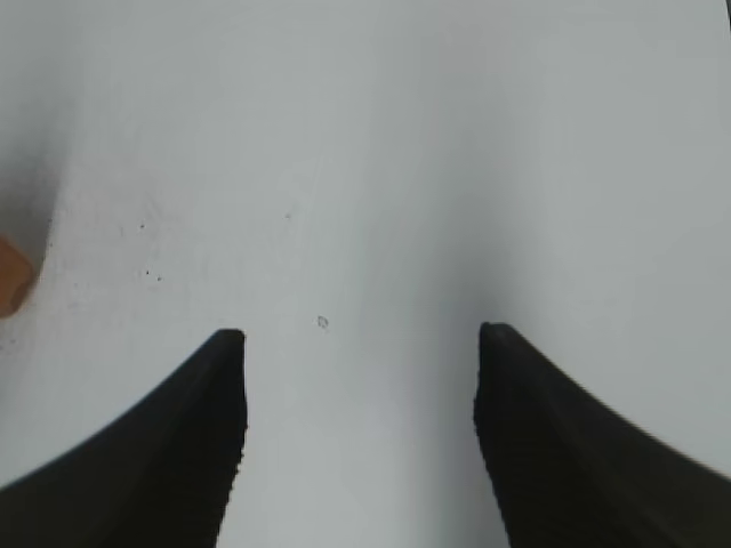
- How far away does the spot at pixel (98, 257) sit from the point where this was shot?
- 413 mm.
- How far away does the spot at pixel (573, 476) sit from the point where this was shot?
- 72 mm.
- How far away does the spot at pixel (486, 402) sit from the point where this was shot?
- 112 mm.
